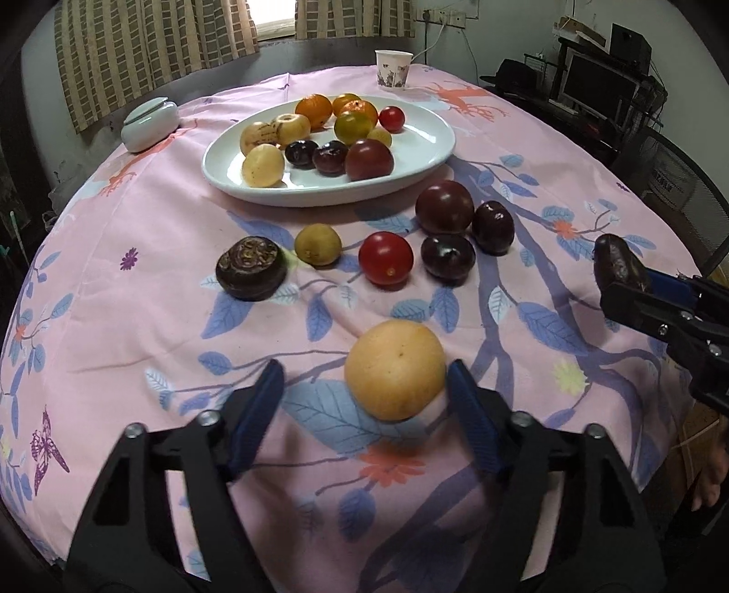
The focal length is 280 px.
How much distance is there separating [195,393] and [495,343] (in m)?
0.166

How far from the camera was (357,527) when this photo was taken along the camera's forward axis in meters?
0.072

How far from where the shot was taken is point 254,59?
786 mm

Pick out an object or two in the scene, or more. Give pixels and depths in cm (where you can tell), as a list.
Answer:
- orange fruit (394, 368): 10.5 cm
- pink tablecloth (137, 283): 17.3 cm
- fruit plate (424, 155)

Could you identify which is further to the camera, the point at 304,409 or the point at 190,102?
the point at 190,102

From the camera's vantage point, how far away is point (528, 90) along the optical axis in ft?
2.813

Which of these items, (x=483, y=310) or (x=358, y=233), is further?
(x=358, y=233)

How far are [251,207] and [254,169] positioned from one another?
0.106ft

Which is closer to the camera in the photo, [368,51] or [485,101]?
[485,101]

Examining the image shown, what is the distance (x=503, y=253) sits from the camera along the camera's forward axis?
0.594 ft

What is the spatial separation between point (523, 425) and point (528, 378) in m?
0.069

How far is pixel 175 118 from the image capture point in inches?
15.68

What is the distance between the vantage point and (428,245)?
15.6 centimetres

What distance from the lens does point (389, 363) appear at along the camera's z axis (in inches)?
4.16

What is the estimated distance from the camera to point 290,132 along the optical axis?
255 millimetres

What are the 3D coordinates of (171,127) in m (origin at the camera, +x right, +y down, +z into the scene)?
(-0.393, -0.330, 0.399)

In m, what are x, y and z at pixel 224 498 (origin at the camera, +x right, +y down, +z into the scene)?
(-0.031, 0.046, 0.043)

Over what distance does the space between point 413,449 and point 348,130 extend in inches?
10.58
